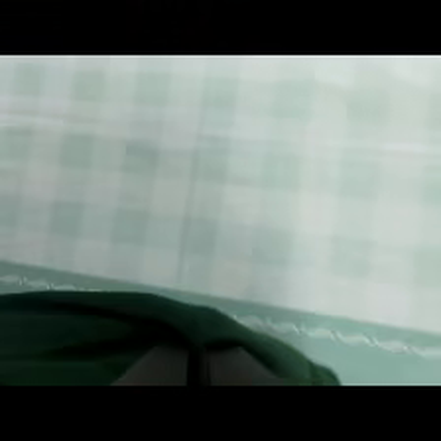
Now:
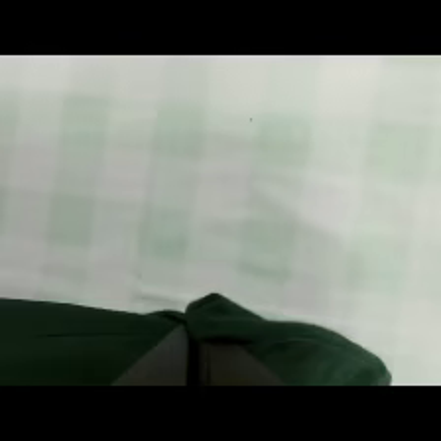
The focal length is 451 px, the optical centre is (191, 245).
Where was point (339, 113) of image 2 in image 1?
out of view
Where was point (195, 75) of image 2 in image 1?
out of view
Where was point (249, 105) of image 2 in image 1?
out of view
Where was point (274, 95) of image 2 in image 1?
out of view
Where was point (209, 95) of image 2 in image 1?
out of view
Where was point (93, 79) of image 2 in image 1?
out of view
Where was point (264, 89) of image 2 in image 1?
out of view
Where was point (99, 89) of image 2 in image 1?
out of view
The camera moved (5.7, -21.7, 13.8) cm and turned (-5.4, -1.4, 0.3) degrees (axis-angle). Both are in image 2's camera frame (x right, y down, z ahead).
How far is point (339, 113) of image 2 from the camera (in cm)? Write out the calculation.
Same point in image 1: out of view, so can't triangulate
Estimated depth ~ 32.4 cm
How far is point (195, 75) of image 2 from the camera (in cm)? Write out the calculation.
Same point in image 1: out of view, so can't triangulate
Estimated depth ~ 34.5 cm
